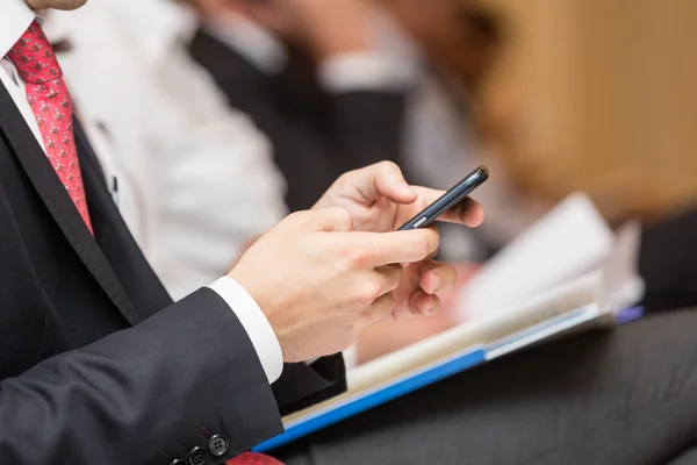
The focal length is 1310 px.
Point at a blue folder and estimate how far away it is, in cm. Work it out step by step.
Location: (436, 374)
Opposite edges: (254, 448), (638, 308)
Size in pixels = sqrt((638 - 254)^2 + (448 - 308)^2) = 409 px
Actual size: about 31.9 cm
Depth = focal length * actual size / size in pixels = 1310 * 31.9 / 409 = 102.2 cm
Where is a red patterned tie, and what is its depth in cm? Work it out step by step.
Location: (51, 111)
Opposite edges: (28, 29), (91, 229)
Size in pixels = sqrt((91 - 28)^2 + (229 - 29)^2) = 210 px
Actual size: about 15.5 cm
Depth = focal length * actual size / size in pixels = 1310 * 15.5 / 210 = 96.7 cm
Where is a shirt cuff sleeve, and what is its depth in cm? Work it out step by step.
Location: (253, 326)
Opposite edges: (223, 277), (280, 376)
Size in pixels = sqrt((280 - 223)^2 + (376 - 277)^2) = 114 px
Actual size: about 7.7 cm
Depth = focal length * actual size / size in pixels = 1310 * 7.7 / 114 = 88.5 cm
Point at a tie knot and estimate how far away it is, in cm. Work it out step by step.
Location: (35, 57)
Opposite edges: (24, 33), (47, 81)
Size in pixels = sqrt((47 - 24)^2 + (81 - 33)^2) = 53 px
Actual size: about 4.0 cm
Depth = focal length * actual size / size in pixels = 1310 * 4.0 / 53 = 98.9 cm
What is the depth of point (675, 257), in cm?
143.3
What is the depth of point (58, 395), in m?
0.85
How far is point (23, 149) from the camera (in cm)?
91.2
